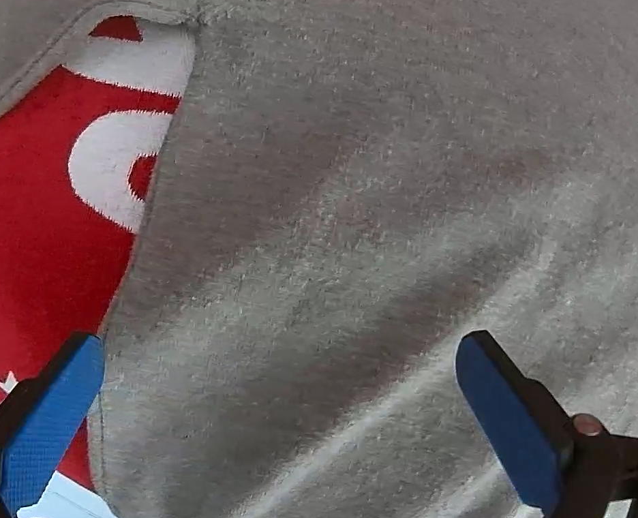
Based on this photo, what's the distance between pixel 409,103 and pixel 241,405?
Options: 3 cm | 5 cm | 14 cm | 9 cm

14 cm

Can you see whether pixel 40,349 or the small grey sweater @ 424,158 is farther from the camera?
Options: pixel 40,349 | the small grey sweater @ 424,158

pixel 40,349

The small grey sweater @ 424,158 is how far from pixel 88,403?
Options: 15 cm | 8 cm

15 cm

